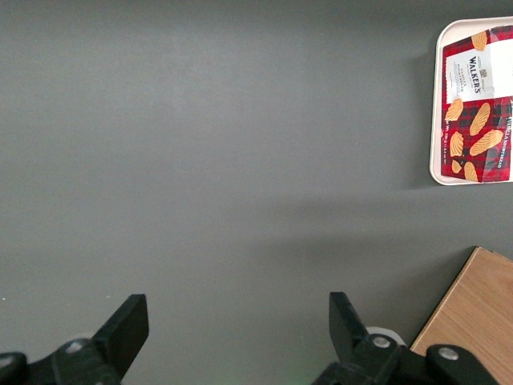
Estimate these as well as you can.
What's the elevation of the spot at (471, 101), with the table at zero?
0.062 meters

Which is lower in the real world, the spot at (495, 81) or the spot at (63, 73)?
the spot at (63, 73)

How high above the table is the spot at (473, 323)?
0.088 meters

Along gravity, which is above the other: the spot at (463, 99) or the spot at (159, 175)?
the spot at (463, 99)

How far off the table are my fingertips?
0.401 meters

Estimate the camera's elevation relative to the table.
0.549 meters

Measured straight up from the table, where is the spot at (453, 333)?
0.069 meters

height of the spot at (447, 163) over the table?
0.024 meters

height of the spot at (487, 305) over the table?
0.090 meters

